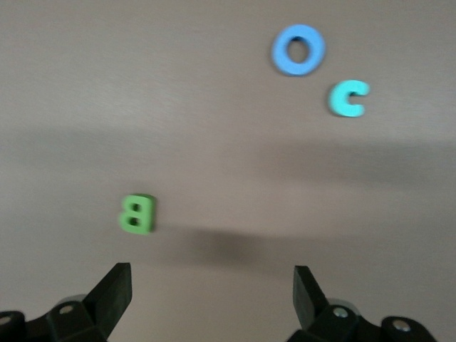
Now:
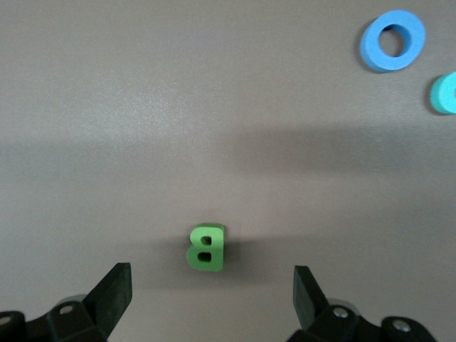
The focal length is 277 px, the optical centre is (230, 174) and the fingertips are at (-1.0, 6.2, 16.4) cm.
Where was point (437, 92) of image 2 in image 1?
[334, 96]
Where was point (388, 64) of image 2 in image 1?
[295, 69]
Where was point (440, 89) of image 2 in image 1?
[336, 94]
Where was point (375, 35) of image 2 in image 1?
[284, 43]
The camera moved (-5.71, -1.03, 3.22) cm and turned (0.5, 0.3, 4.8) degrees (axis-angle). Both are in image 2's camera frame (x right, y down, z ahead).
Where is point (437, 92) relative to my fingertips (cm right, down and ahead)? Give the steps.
In image 1: (334, 96)
Lens distortion: small
Without the rotation = (334, 96) rotated by (-0.5, -0.3, -4.8) degrees = (325, 90)
Disparity in x = 325 - 437 = -112 px
Pixels from centre = 325 - 230 = 95 px
Depth = (focal length · move right - pixels from centre · move ahead) / disparity = (277 · (-5.71) - 95 · 3.22) / (-112) = (-1581.67 - 305.9) / (-112) = -1887.57 / (-112) = 16.9 cm
Right of the camera ≈ 12.8 cm
Down from the camera ≈ -5.1 cm
From the fingertips = (right, down, depth) - fingertips = (12.8, -5.1, 16.9) - (-1.0, 6.2, 16.4) = (13.8, -11.3, 0.5) cm
Between the fingers? no
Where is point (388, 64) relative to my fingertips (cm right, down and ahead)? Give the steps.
In image 1: (295, 69)
Lens distortion: small
Without the rotation = (295, 69) rotated by (-0.5, -0.3, -4.8) degrees = (284, 67)
Disparity in x = 284 - 388 = -104 px
Pixels from centre = 284 - 230 = 54 px
Depth = (focal length · move right - pixels from centre · move ahead) / disparity = (277 · (-5.71) - 54 · 3.22) / (-104) = (-1581.67 - 173.88) / (-104) = -1755.55 / (-104) = 16.9 cm
Right of the camera = (x - centre x) · depth / focal length = (388 - 230) · 16.9 / 277 = 9.6 cm
Down from the camera = (y - centre y) · depth / focal length = (64 - 174) · 16.9 / 277 = -6.7 cm
From the fingertips = (right, down, depth) - fingertips = (9.6, -6.7, 16.9) - (-1.0, 6.2, 16.4) = (10.6, -12.9, 0.5) cm
Between the fingers? no
